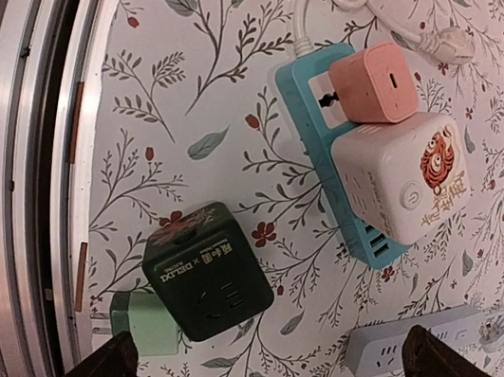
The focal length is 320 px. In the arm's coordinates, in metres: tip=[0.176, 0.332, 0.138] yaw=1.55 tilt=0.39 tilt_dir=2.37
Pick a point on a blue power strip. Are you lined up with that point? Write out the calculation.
Blue power strip: at (377, 252)
Going straight down, the gripper lands at: (230, 268)
Gap right in the image ≈ 0.109 m
Gap up in the image ≈ -0.017 m (measured parallel to the ground, though from here the point appears above the landing spot)
Image right, in the arm's axes = (cos(yaw), sin(yaw)) = (cos(1.55), sin(1.55)) = (0.021, 1.000)
Image up, in the arm's axes = (-sin(yaw), cos(yaw)) = (-1.000, 0.021)
Move = gap right · image right + gap up · image up = 0.109 · (0.021, 1.000) + (-0.017) · (-1.000, 0.021) = (0.019, 0.109) m
Goal = tip + move = (0.176, 0.332) + (0.019, 0.109) = (0.195, 0.441) m
Distance to move = √(0.019² + 0.109²) = 0.111 m
Lined up (within 0.02 m)? 0.111 ≥ 0.02, so no
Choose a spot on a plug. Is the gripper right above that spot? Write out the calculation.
Plug: at (371, 80)
Going straight down, the gripper lands at: (230, 268)
Gap right in the image ≈ 0.072 m
Gap up in the image ≈ 0.095 m
Image right, in the arm's axes = (cos(yaw), sin(yaw)) = (cos(1.55), sin(1.55)) = (0.021, 1.000)
Image up, in the arm's axes = (-sin(yaw), cos(yaw)) = (-1.000, 0.021)
Move = gap right · image right + gap up · image up = 0.072 · (0.021, 1.000) + 0.095 · (-1.000, 0.021) = (-0.093, 0.074) m
Goal = tip + move = (0.176, 0.332) + (-0.093, 0.074) = (0.083, 0.406) m
Distance to move = √((-0.093)² + 0.074²) = 0.119 m
Lined up (within 0.02 m)? 0.119 ≥ 0.02, so no
